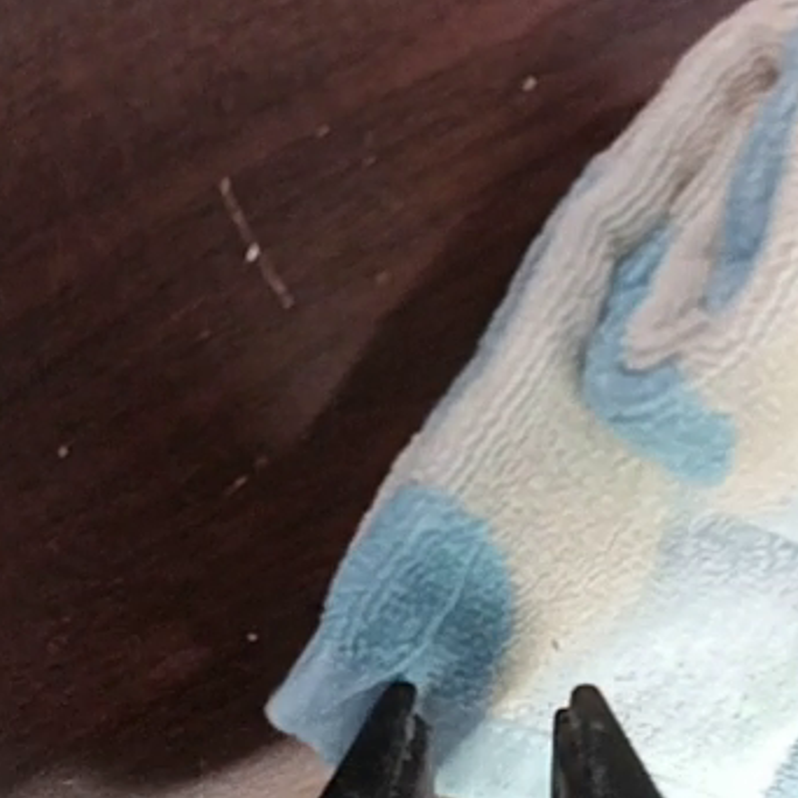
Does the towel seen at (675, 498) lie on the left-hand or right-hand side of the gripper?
right
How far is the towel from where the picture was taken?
105 mm
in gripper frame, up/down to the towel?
20 mm up
